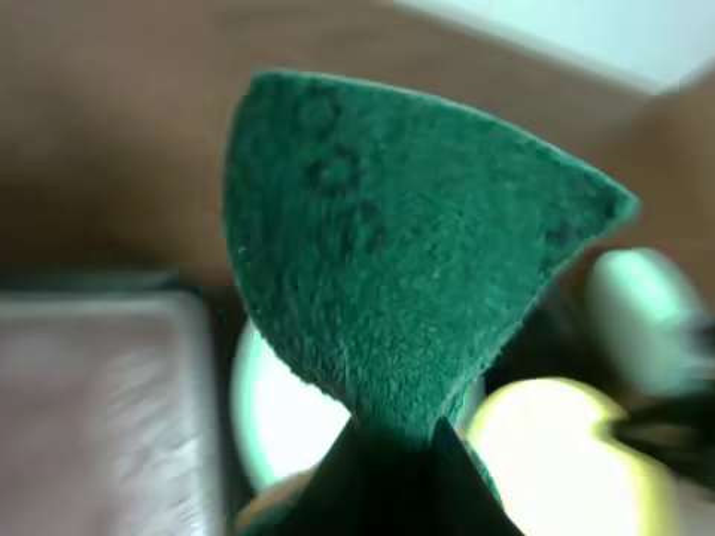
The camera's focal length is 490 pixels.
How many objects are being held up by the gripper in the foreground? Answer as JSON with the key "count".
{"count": 1}

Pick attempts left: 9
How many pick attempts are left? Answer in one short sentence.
There are 9 pick attempts left.

how far past point (388, 212) is point (79, 268), depth-wise
Tell me briefly.
Roughly 20.6 cm.

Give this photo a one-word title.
Grasping

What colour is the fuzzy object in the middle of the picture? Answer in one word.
Green

